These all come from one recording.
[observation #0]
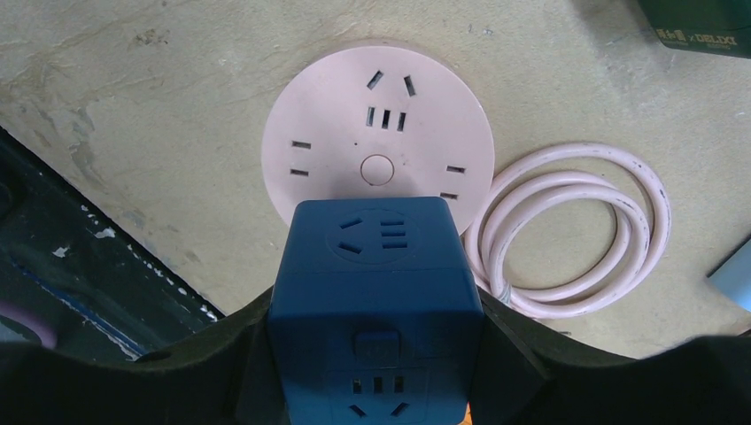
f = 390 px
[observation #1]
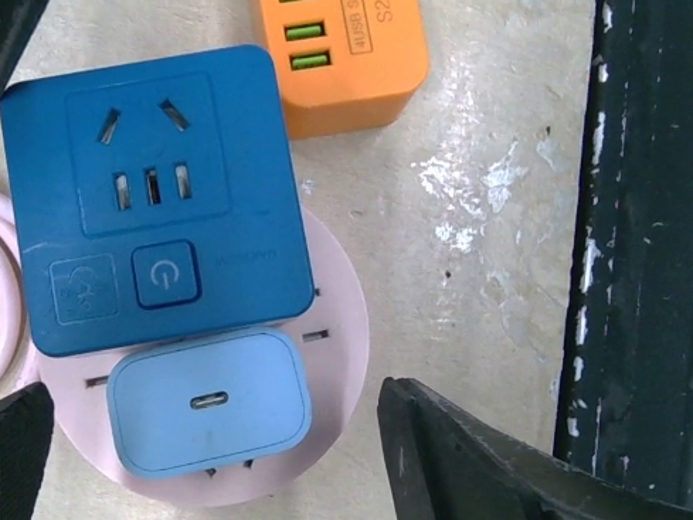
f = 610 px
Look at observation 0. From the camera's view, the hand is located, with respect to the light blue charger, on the left.
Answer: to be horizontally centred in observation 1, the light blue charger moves right.
